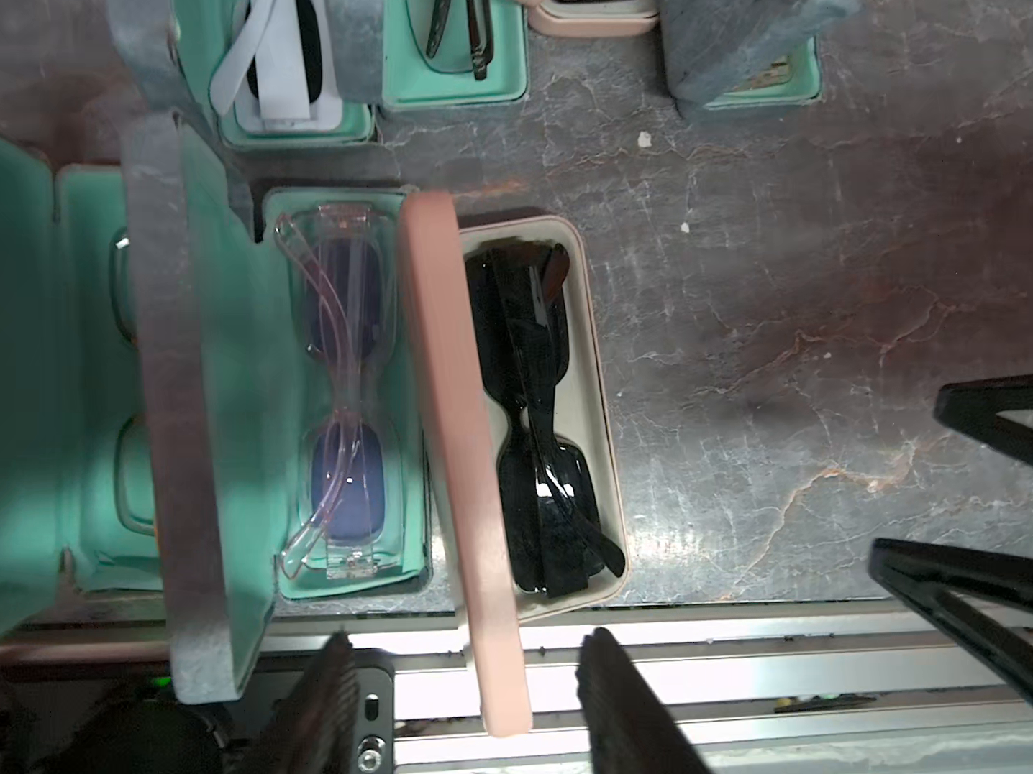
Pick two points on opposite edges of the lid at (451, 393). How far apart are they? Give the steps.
True size ≈ 15.4 cm
Edge pixels: (420, 193), (504, 735)
Size in the image = √((504 − 420)² + (735 − 193)²) = 548 px
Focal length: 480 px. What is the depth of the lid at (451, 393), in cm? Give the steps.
Depth = focal length × true size ÷ size in the image = 480 × 15.4 ÷ 548 = 13.5 cm
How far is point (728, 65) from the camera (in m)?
0.187
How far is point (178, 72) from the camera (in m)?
0.143
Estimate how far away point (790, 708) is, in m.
0.250
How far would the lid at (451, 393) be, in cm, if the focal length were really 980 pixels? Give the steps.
Depth = focal length × true size ÷ size in the image = 980 × 15.4 ÷ 548 = 27.5 cm
